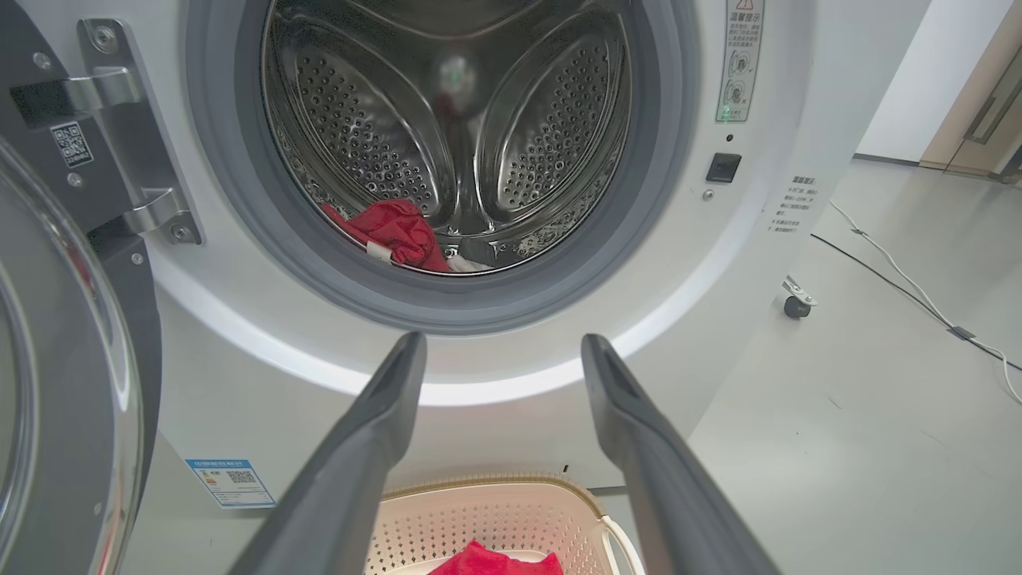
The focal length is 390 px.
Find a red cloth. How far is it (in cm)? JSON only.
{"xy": [392, 224], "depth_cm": 37.5}
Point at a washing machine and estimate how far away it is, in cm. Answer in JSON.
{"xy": [264, 312], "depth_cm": 31.6}
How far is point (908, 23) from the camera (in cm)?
22.0
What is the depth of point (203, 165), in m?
0.246
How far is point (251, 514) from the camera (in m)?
0.485
